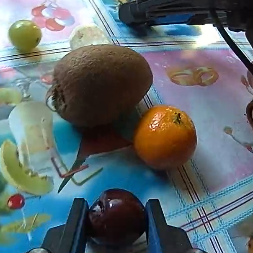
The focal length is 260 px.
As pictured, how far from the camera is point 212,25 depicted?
0.274 meters

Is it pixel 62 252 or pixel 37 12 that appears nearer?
pixel 62 252

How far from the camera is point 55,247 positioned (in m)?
0.080

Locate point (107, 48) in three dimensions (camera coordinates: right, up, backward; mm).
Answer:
(-10, 42, -136)

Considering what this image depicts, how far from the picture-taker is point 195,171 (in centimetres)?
15.8

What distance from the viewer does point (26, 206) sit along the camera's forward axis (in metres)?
0.121

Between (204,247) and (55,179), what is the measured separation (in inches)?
3.60

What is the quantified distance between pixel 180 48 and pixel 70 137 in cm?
13.9

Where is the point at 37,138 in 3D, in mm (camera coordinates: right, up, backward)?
(-52, -7, -143)

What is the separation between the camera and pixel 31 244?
11.1 cm

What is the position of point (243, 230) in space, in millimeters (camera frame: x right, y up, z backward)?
(74, -64, -141)

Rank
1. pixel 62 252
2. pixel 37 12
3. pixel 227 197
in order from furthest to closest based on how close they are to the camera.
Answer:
pixel 37 12
pixel 227 197
pixel 62 252

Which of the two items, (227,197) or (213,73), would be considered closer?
(227,197)

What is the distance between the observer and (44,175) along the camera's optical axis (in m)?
0.132

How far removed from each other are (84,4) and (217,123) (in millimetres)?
169

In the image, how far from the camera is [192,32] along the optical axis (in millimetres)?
251

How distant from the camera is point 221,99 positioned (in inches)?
7.96

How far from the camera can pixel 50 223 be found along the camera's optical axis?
0.119m

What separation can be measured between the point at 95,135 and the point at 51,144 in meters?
0.026

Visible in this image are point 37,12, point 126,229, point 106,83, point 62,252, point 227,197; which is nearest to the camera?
point 62,252

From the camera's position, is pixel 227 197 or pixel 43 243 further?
pixel 227 197

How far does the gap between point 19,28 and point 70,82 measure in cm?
8.2

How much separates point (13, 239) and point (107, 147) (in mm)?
75
